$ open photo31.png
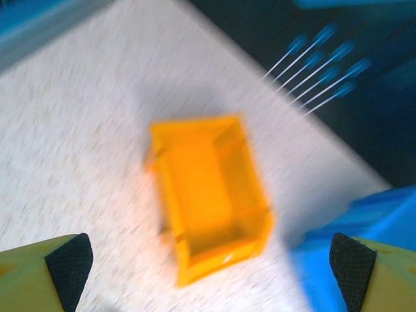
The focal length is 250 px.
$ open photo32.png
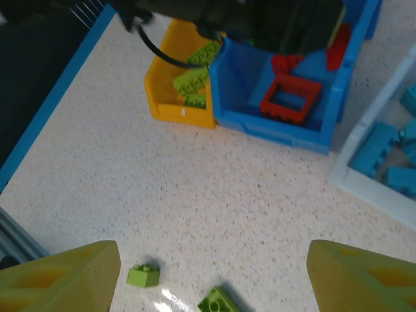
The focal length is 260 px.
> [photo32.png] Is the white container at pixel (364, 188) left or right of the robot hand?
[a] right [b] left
a
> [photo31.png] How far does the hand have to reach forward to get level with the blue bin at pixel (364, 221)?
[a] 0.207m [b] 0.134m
a
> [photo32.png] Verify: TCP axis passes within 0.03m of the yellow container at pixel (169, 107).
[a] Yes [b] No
b
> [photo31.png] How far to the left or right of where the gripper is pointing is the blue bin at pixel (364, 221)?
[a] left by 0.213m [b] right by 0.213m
b
